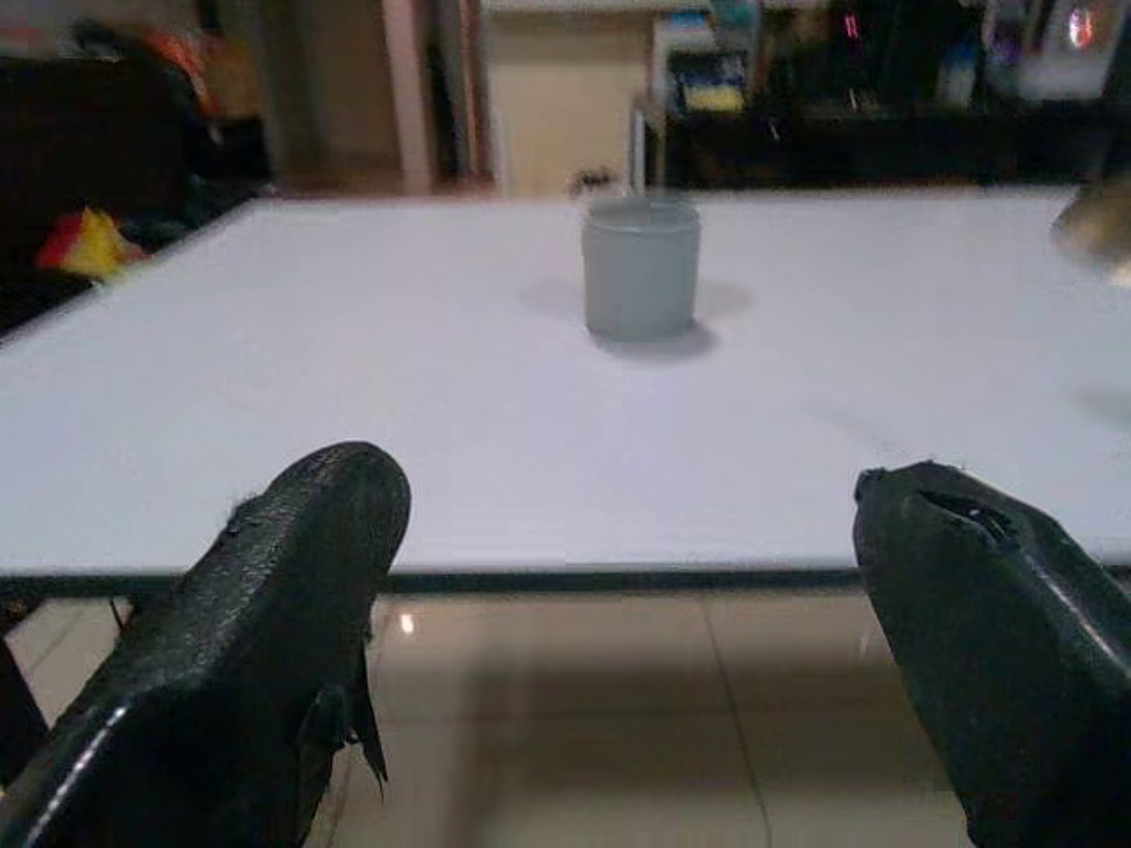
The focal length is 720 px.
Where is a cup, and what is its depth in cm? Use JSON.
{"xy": [640, 269], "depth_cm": 44.4}
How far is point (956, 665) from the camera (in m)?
0.08
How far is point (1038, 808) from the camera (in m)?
0.06
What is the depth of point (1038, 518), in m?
0.07
